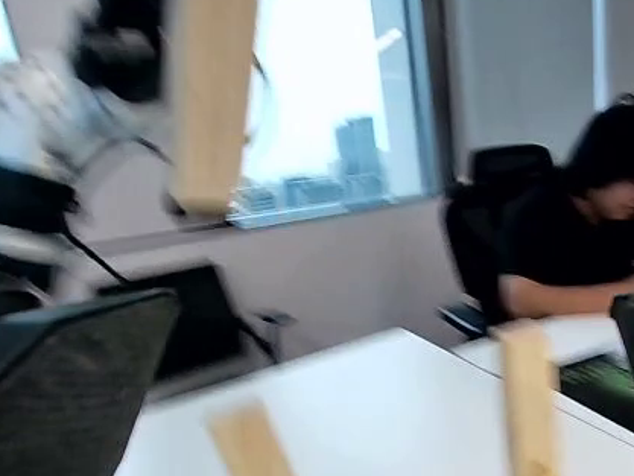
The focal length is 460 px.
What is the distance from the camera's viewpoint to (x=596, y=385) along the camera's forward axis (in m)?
0.652

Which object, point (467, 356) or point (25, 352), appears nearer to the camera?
point (25, 352)

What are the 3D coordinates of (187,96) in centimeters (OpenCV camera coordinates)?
(-5.7, -6.3, 23.0)

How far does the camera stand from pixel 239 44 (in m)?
0.230

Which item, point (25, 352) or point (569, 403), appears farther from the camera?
point (569, 403)

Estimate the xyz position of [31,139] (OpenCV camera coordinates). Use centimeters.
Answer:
(-20.4, -6.9, 37.6)

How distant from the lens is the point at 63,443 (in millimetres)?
64

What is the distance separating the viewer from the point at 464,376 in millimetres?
756

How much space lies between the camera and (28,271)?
1.249 feet

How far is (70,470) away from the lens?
2.56 inches

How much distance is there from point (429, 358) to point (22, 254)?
67.5cm

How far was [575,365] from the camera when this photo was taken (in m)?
0.725

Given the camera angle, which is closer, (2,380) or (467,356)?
(2,380)

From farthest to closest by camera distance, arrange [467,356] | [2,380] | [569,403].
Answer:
[467,356] → [569,403] → [2,380]

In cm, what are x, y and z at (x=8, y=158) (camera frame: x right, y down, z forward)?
(-22.1, -5.5, 37.8)

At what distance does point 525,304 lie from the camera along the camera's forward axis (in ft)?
3.159

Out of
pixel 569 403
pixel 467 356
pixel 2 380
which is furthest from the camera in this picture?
pixel 467 356

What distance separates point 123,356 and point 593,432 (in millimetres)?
648

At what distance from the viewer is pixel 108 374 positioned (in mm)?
74

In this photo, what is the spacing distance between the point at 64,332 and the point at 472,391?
738 millimetres
